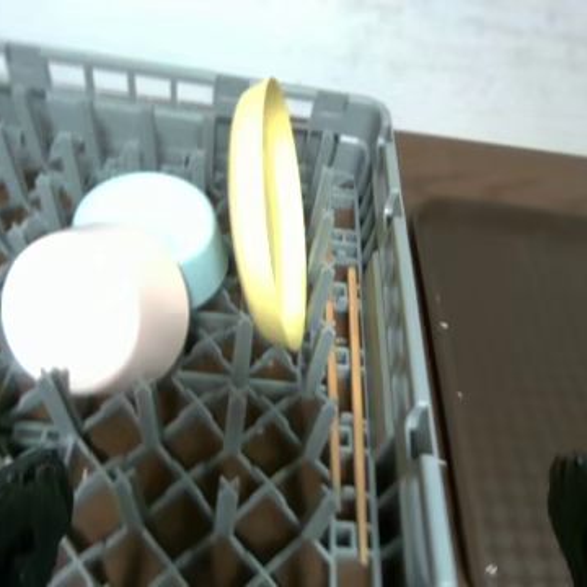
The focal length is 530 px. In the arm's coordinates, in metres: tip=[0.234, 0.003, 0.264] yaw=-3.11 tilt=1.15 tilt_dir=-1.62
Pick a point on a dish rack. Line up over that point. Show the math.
Dish rack: pixel (238, 445)
Where the gripper would land: below the image
Error right in the image ~ -0.001 m
Error up in the image ~ 0.115 m
Image right, in the arm's axes = (cos(yaw), sin(yaw)) = (cos(-3.11), sin(-3.11)) = (-1.000, -0.032)
Image up, in the arm's axes = (-sin(yaw), cos(yaw)) = (0.032, -1.000)
Move = error right * image right + error up * image up = -0.001 * (-1.000, -0.032) + 0.115 * (0.032, -1.000) = (0.005, -0.115) m
New position = tip + move = (0.234, 0.003) + (0.005, -0.115) = (0.239, -0.112) m
Distance to move = sqrt(0.005**2 + (-0.115)**2) = 0.115 m
Lined up to begin with (within 0.02 m)? 0.115 >= 0.02, so no
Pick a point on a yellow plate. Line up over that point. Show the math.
Yellow plate: pixel (266, 220)
Where the gripper would land: below the image
Error right in the image ~ -0.002 m
Error up in the image ~ 0.179 m
Image right, in the arm's axes = (cos(yaw), sin(yaw)) = (cos(-3.11), sin(-3.11)) = (-1.000, -0.032)
Image up, in the arm's axes = (-sin(yaw), cos(yaw)) = (0.032, -1.000)
Move = error right * image right + error up * image up = -0.002 * (-1.000, -0.032) + 0.179 * (0.032, -1.000) = (0.008, -0.179) m
New position = tip + move = (0.234, 0.003) + (0.008, -0.179) = (0.242, -0.176) m
Distance to move = sqrt(0.008**2 + (-0.179)**2) = 0.179 m
Lined up to begin with (within 0.02 m)? 0.179 >= 0.02, so no
